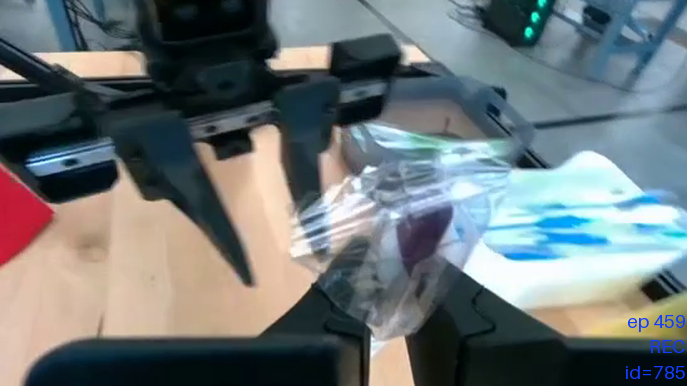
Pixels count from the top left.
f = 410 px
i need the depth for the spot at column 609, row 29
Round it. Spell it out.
Two hundred eighty centimetres

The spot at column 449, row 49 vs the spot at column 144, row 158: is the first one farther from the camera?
Yep

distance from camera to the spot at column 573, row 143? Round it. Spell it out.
Two hundred twenty-one centimetres

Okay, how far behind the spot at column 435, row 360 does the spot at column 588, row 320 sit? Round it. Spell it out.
Twenty-nine centimetres

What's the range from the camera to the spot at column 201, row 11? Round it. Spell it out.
Seventeen centimetres

